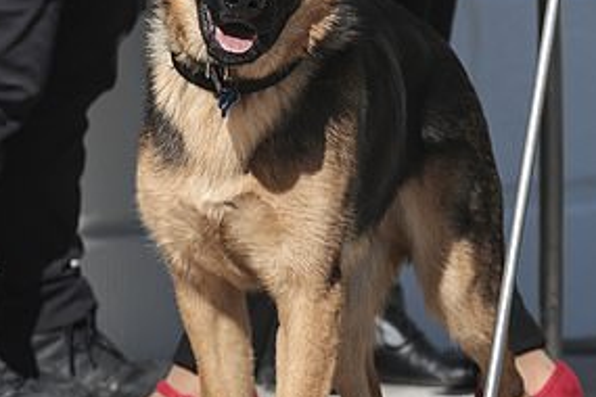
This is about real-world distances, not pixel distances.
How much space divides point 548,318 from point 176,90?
270cm

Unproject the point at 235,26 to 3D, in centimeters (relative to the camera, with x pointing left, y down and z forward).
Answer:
(10, -28, 1009)

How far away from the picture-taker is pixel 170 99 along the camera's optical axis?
10.6 m

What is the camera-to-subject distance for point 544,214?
43.1 ft

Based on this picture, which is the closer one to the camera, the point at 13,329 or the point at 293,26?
the point at 293,26

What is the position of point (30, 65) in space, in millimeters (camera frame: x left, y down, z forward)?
(562, -279, 13037)

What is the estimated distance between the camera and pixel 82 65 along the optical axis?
13.7 m

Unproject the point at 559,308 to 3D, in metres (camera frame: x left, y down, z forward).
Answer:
(-0.55, 0.23, 13.15)

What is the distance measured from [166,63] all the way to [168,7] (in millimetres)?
175

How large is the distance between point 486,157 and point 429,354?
11.7 feet

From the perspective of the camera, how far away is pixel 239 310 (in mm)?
10594

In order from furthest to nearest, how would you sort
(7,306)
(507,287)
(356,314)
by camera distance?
(7,306) → (356,314) → (507,287)

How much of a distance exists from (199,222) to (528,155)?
143 centimetres

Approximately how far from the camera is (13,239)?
13975 millimetres

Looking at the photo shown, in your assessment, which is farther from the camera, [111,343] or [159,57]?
[111,343]

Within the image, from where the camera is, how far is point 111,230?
15.4 metres

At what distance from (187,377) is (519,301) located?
2.19 feet

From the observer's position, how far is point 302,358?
10118 millimetres

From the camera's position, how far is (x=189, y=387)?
12.1 meters

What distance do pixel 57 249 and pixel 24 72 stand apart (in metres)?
1.07

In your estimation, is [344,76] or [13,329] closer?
[344,76]

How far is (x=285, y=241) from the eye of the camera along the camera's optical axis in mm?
10242

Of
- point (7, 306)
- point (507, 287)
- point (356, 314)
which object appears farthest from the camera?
point (7, 306)
